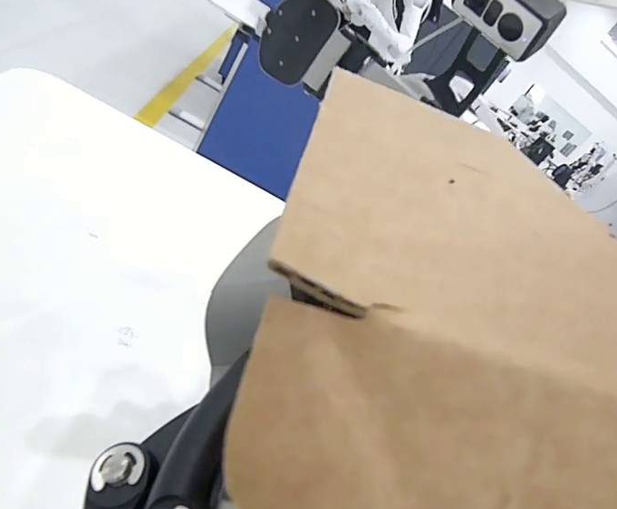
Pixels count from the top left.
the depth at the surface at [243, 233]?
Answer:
65.2 cm
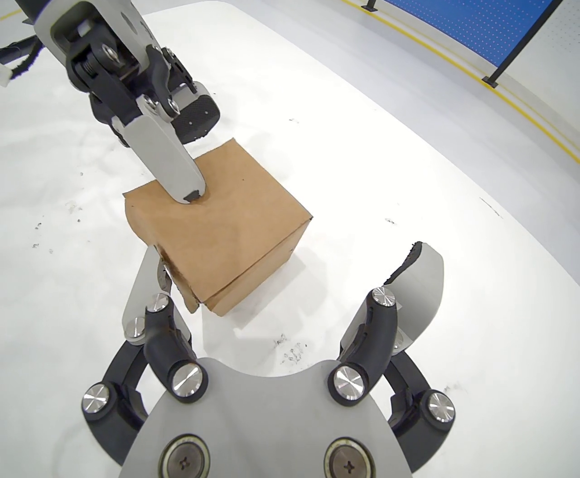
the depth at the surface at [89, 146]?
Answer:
23.8 cm
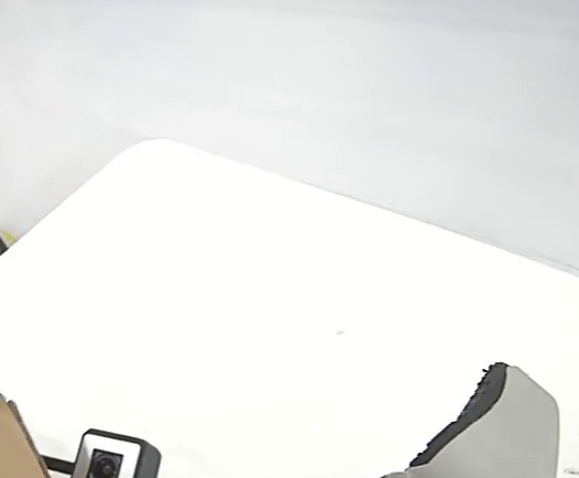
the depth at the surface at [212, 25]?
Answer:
247.2 cm
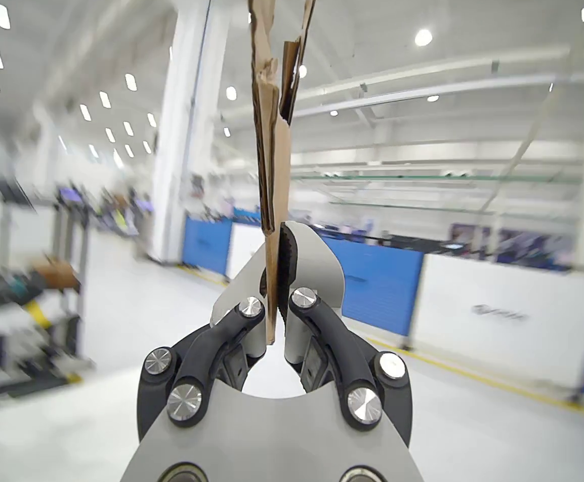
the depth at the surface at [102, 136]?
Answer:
473.9 cm
